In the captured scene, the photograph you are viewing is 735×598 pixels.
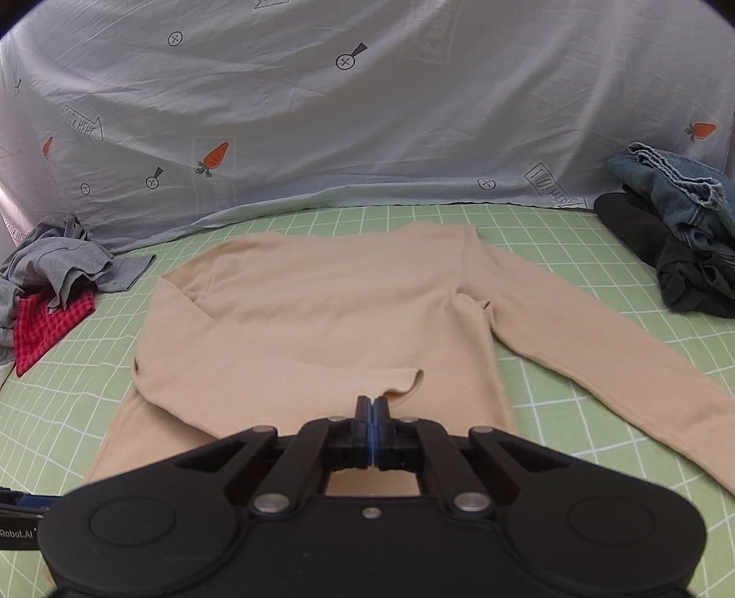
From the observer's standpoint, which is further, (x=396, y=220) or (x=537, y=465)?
(x=396, y=220)

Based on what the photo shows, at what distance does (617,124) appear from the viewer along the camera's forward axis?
0.355m

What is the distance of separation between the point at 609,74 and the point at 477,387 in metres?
0.476

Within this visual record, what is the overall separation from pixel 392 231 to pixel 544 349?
0.263 metres

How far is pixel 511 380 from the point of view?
246 mm

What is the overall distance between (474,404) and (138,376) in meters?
0.295

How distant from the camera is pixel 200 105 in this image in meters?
0.415

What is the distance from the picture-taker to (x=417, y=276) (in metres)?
0.350

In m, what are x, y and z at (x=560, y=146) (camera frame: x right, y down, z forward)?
(0.280, -0.254, 0.416)

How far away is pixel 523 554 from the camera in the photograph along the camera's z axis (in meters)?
0.040

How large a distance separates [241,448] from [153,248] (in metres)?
0.610

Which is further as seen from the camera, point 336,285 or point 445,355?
point 336,285

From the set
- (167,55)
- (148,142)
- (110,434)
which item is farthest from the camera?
(148,142)

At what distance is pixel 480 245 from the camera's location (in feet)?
1.248

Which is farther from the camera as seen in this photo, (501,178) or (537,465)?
(501,178)

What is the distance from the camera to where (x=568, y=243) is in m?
0.388

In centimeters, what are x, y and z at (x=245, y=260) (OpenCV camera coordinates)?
(-17.1, -7.5, 43.5)

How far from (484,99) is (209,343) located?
1.551ft

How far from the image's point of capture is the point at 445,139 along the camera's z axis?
461mm

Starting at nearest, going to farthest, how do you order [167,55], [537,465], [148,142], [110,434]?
[537,465] → [110,434] → [167,55] → [148,142]

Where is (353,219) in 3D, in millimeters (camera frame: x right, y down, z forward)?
(-31, -141, 490)

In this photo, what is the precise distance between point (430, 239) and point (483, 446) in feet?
1.173

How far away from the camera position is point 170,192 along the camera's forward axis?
1.662ft
